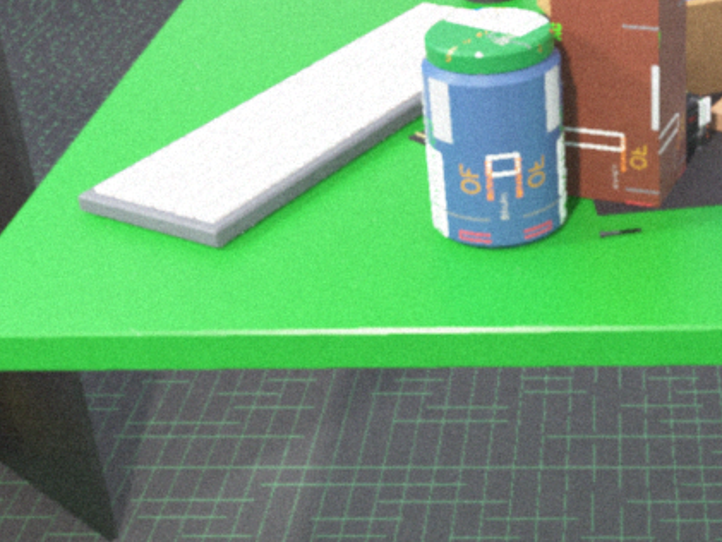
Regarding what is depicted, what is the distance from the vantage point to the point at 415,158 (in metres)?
1.065

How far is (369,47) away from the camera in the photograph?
1.231 meters

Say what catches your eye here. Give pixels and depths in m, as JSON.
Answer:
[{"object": "box", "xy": [621, 36], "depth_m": 0.907}, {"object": "keyboard", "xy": [276, 139], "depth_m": 1.074}, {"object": "jar", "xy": [494, 127], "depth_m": 0.882}]

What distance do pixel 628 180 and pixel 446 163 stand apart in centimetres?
13.2

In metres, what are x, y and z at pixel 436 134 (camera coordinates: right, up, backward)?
(0.048, 0.086, -0.908)

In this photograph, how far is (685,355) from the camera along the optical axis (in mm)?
836

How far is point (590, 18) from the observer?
910mm

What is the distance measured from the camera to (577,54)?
92.7 centimetres

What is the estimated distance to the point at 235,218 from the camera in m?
0.975

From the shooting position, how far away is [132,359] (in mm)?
897

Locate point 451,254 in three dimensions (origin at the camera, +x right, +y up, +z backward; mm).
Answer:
(59, 11, -931)

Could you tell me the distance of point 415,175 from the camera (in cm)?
104.0
